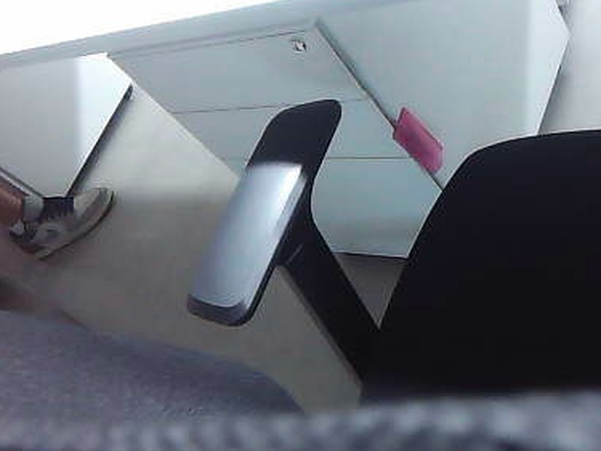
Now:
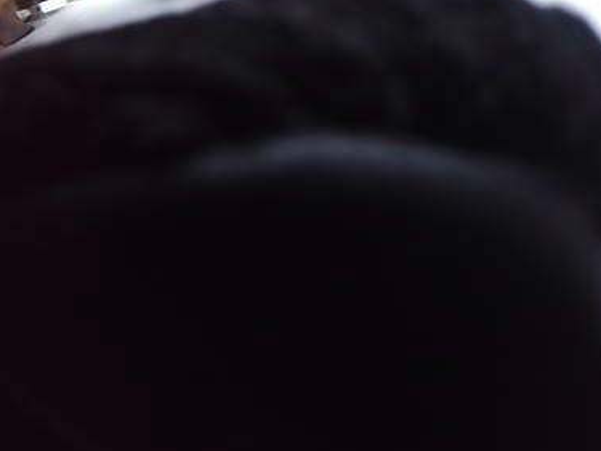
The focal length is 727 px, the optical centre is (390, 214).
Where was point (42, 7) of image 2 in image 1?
out of view
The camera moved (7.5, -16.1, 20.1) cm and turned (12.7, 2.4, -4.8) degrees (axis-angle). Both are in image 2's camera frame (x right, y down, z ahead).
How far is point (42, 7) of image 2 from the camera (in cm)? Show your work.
Match in image 1: out of view, so can't triangulate
Estimated depth ≈ 131.2 cm
